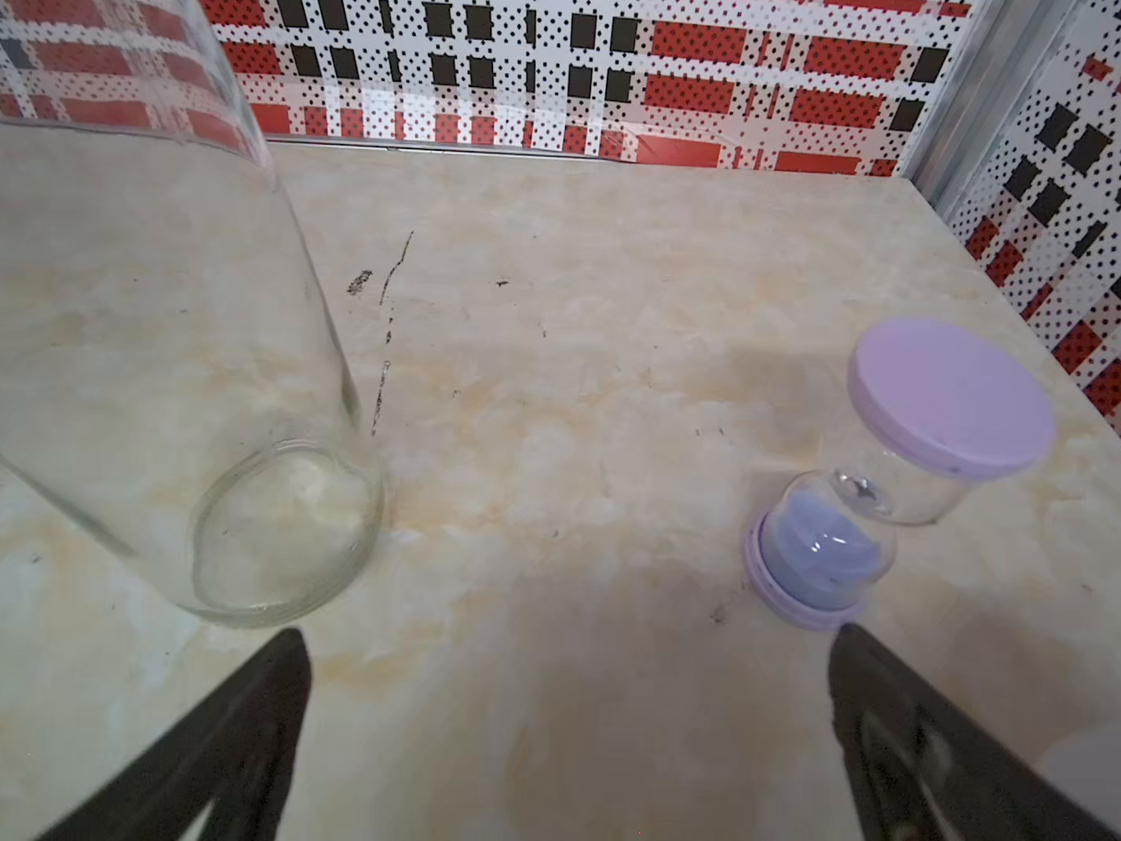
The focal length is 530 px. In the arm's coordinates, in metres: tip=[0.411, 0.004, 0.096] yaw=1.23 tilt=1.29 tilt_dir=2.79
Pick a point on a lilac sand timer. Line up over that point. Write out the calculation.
Lilac sand timer: pixel (884, 485)
Going straight down, the gripper lands at: (542, 781)
Error right in the image ≈ 0.085 m
Error up in the image ≈ 0.047 m
Image right, in the arm's axes = (cos(yaw), sin(yaw)) = (cos(1.23), sin(1.23)) = (0.334, 0.942)
Image up, in the arm's axes = (-sin(yaw), cos(yaw)) = (-0.942, 0.334)
Move = error right · image right + error up · image up = 0.085 · (0.334, 0.942) + 0.047 · (-0.942, 0.334) = (-0.016, 0.096) m
Goal = tip + move = (0.411, 0.004) + (-0.016, 0.096) = (0.395, 0.100) m
Distance to move = √((-0.016)² + 0.096²) = 0.097 m
Lined up before the move (within 0.02 m)? 0.097 ≥ 0.02, so no
